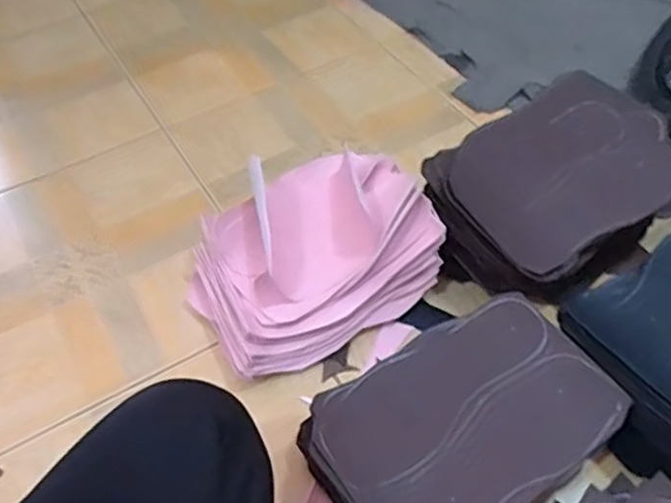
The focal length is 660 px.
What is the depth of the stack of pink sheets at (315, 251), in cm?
77.5
